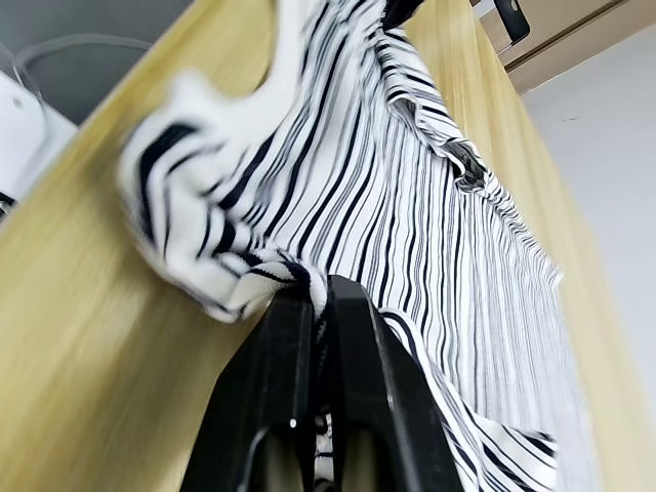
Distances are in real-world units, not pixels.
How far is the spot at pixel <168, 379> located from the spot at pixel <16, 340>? Around 1.4 inches
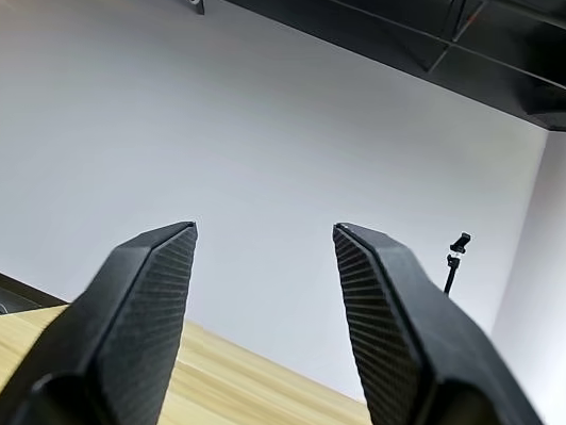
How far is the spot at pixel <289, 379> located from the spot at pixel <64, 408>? Around 30.7 inches
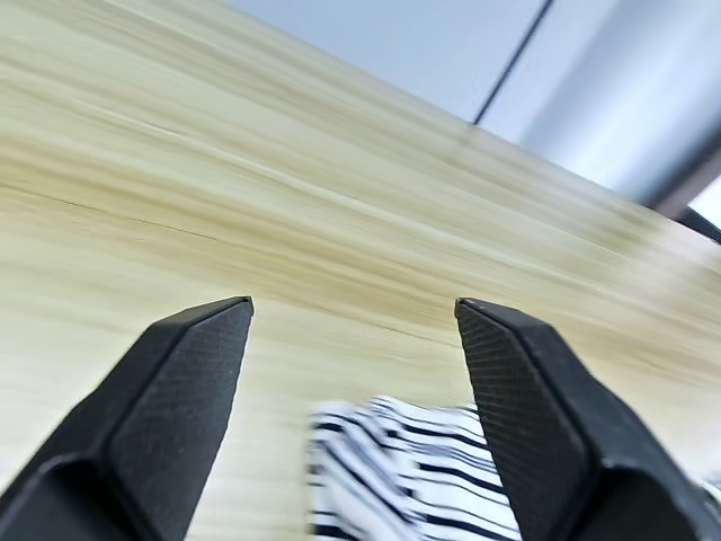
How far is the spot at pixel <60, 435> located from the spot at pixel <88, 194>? Around 8.3 inches
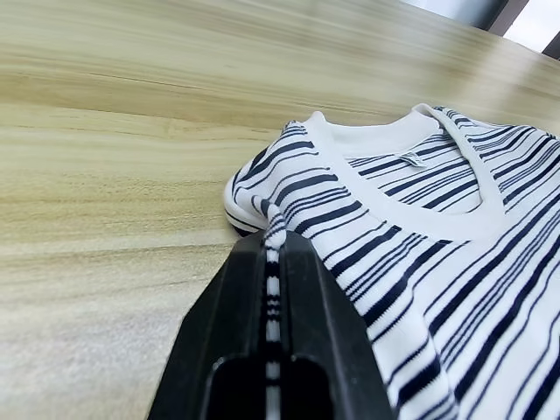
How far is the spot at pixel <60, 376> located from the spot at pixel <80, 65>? Around 6.8 inches
